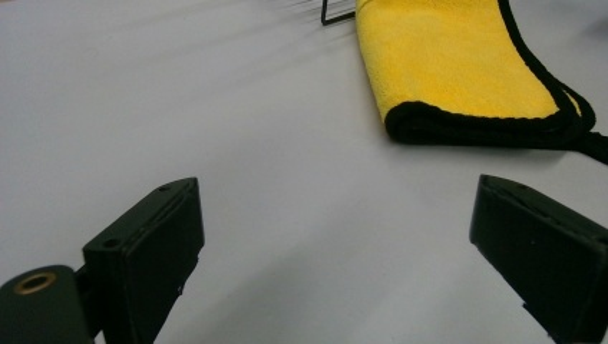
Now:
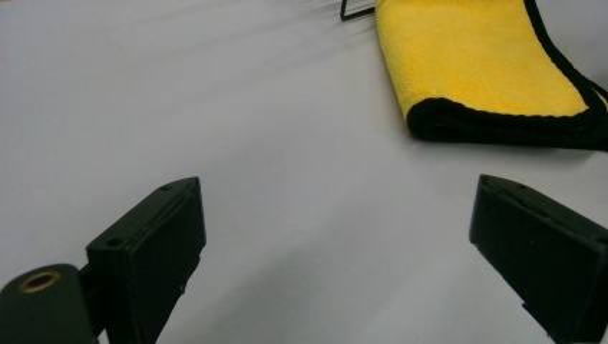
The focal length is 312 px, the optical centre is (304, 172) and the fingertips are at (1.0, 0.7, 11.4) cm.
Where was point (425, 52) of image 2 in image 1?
[403, 56]
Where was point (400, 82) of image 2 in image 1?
[379, 86]
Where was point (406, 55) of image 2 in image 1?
[385, 59]
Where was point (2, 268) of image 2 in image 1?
out of view
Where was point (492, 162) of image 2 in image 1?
[469, 164]
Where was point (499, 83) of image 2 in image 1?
[475, 87]
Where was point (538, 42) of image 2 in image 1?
[513, 46]
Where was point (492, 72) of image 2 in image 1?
[468, 75]
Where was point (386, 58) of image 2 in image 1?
[366, 62]
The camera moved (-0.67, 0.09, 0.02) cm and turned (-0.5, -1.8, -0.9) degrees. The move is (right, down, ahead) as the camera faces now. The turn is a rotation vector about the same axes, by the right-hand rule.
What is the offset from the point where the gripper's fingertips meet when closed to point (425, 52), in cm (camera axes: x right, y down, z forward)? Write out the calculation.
Same point in image 1: (403, 56)
Lens distortion: small
Corrected for the turn = (403, 56) rotated by (0.5, 1.8, 0.9) degrees = (416, 53)
Shift in x = 416 − 425 = -9 px, too small to triangulate
Estimated depth ≈ 22.9 cm
Right of the camera = (x − centre x) × depth / focal length = (425 − 304) × 22.9 / 312 = 8.9 cm
Down from the camera = (y − centre y) × depth / focal length = (52 − 172) × 22.9 / 312 = -8.8 cm
From the fingertips = (right, down, depth) − fingertips = (8.9, -8.8, 22.9) − (1.0, 0.7, 11.4) = (7.9, -9.5, 11.5) cm
Is that point where the fingertips would close? no
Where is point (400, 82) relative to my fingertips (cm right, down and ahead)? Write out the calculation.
Same point in image 1: (379, 86)
Lens distortion: small
Corrected for the turn = (379, 86) rotated by (0.5, 1.8, 0.9) degrees = (391, 84)
Shift in x = 391 − 400 = -9 px, too small to triangulate
Estimated depth ≈ 21.6 cm
Right of the camera = (x − centre x) × depth / focal length = (400 − 304) × 21.6 / 312 = 6.6 cm
Down from the camera = (y − centre y) × depth / focal length = (82 − 172) × 21.6 / 312 = -6.2 cm
From the fingertips = (right, down, depth) − fingertips = (6.6, -6.2, 21.6) − (1.0, 0.7, 11.4) = (5.6, -6.9, 10.2) cm
Is that point where the fingertips would close? no
